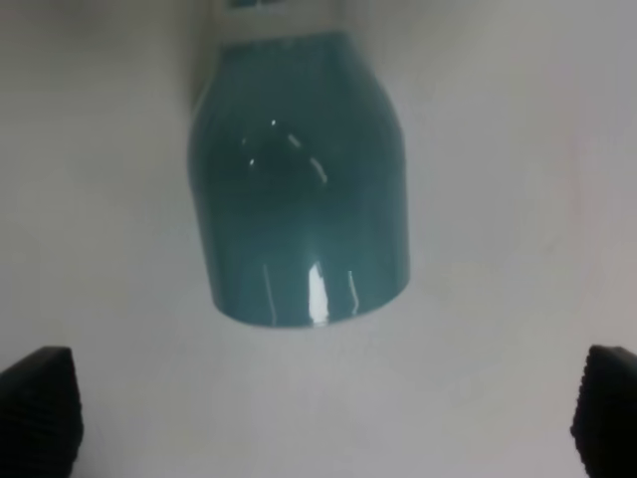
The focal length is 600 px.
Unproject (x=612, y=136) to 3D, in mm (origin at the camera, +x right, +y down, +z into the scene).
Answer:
(117, -41, 246)

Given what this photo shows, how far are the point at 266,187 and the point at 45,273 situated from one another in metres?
0.133

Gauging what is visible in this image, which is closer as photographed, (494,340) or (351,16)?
(351,16)

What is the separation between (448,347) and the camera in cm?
26.6

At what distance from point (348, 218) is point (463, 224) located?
11.1 centimetres

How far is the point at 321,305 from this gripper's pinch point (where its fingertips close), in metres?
0.037

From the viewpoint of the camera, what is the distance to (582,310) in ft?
0.879

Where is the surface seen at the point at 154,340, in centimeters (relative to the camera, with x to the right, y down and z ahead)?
(-6.8, 4.1, 25.1)

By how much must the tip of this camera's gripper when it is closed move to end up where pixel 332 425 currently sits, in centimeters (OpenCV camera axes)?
(0.3, 5.3, 15.1)

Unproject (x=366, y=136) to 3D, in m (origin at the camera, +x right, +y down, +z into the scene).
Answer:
(0.011, -0.026, 0.150)

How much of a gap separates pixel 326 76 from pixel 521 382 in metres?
0.187

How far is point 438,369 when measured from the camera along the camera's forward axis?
0.269 m

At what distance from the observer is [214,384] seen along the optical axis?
0.259 m

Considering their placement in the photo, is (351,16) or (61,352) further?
(351,16)

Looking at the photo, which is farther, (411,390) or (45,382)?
(411,390)

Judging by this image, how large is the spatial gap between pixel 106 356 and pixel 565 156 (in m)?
0.204

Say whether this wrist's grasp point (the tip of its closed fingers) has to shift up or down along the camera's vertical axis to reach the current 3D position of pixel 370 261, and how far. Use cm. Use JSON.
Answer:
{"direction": "up", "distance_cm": 2.4}

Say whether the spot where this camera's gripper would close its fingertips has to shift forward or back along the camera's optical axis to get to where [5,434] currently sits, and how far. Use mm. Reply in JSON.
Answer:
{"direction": "back", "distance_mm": 28}

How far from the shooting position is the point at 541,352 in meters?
0.272

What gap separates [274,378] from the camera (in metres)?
0.261

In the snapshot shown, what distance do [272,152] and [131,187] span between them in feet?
0.344

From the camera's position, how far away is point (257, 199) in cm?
14.8

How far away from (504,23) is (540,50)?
0.060 ft

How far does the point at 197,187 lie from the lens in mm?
159

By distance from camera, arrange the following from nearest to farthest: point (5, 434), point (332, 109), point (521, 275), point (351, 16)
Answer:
1. point (5, 434)
2. point (332, 109)
3. point (351, 16)
4. point (521, 275)

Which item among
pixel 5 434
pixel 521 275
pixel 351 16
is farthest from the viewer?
pixel 521 275

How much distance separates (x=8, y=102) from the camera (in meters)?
0.218
